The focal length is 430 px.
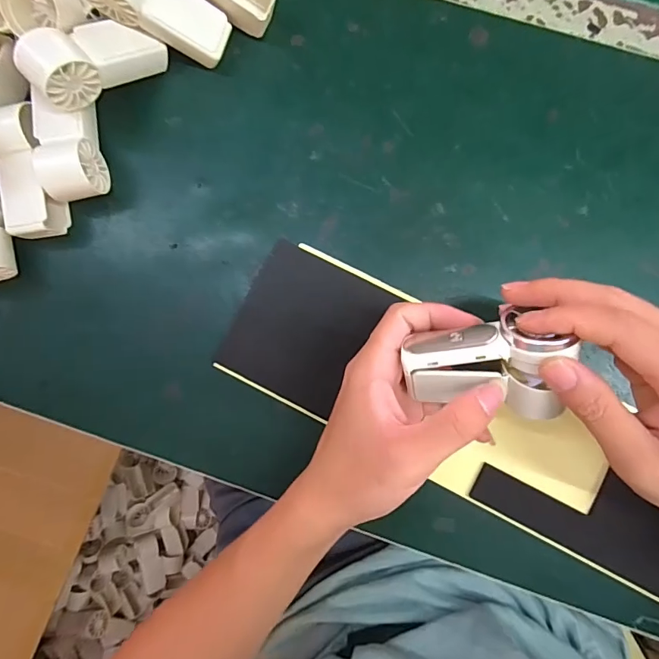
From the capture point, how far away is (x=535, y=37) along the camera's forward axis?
1.023ft

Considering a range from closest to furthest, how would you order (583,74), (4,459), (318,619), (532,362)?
(532,362), (583,74), (318,619), (4,459)

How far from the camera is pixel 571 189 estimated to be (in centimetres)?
30.3

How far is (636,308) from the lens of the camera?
19.7cm

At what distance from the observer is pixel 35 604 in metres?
0.630

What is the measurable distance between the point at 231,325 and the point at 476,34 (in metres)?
0.292

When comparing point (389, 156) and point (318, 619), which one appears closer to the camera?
point (389, 156)

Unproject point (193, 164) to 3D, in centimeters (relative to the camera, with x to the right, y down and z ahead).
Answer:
(-10.3, -12.7, 32.9)

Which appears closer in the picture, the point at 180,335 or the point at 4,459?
the point at 180,335

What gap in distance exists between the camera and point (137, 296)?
1.087ft

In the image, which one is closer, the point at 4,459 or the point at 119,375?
the point at 119,375

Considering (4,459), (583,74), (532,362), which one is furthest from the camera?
(4,459)

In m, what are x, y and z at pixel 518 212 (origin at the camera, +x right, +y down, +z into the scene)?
(0.140, -0.087, 0.306)

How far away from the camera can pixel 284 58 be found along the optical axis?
33.0cm

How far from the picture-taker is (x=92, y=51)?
29.5 cm

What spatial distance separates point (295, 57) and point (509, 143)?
0.593ft

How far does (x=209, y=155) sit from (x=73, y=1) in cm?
13.1

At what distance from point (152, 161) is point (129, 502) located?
25.24 inches

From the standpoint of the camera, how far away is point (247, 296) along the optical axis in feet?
1.040

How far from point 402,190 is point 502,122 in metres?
0.092

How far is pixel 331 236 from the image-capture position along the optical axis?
31.7cm

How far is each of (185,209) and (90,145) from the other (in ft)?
0.254

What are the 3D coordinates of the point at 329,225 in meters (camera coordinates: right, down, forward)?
(0.000, -0.079, 0.319)
